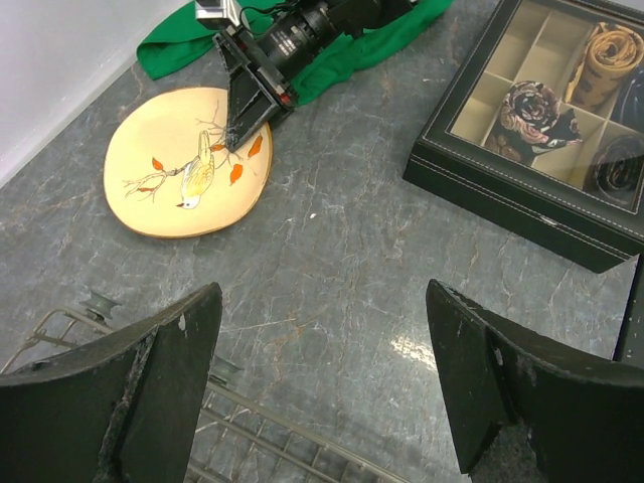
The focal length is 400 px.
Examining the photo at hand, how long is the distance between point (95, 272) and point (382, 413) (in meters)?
0.342

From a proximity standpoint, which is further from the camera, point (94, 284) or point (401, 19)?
point (401, 19)

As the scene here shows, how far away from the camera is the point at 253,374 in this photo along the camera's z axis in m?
0.392

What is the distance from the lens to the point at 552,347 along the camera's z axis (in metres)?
0.085

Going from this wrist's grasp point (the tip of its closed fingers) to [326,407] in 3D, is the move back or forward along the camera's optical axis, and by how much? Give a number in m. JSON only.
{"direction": "forward", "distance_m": 0.231}

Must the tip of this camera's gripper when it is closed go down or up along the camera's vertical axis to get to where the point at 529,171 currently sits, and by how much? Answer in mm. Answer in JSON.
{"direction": "up", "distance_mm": 92}

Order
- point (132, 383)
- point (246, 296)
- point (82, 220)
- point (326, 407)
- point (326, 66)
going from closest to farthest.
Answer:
point (132, 383) → point (326, 407) → point (246, 296) → point (82, 220) → point (326, 66)

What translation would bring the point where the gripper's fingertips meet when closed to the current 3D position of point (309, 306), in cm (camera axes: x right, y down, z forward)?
(-1.8, 4.9, 27.1)

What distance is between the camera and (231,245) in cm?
44.9

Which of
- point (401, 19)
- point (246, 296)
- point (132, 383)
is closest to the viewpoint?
point (132, 383)

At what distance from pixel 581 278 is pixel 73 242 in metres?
0.576

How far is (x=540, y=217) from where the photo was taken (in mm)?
414

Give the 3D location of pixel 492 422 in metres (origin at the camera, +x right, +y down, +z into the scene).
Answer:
(0.038, 0.041, 0.090)

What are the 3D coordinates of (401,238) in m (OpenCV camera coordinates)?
(0.085, -0.005, 0.454)

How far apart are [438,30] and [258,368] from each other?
547 mm

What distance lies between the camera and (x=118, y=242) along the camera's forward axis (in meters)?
0.448

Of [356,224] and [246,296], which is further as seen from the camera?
[356,224]

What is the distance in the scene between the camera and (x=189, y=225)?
1.430 feet

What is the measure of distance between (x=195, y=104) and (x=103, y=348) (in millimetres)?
474

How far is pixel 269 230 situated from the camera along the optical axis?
0.456 meters

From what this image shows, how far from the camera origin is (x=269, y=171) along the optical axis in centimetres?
46.4

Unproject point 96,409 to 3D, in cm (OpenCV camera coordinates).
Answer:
(-4.1, 3.0, 6.9)

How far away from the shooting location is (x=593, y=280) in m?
0.436

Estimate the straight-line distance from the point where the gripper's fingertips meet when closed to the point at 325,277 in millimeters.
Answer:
286

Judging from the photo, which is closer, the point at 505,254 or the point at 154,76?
the point at 505,254

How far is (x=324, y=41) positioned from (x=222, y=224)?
9.06 inches

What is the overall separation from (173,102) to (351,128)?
230mm
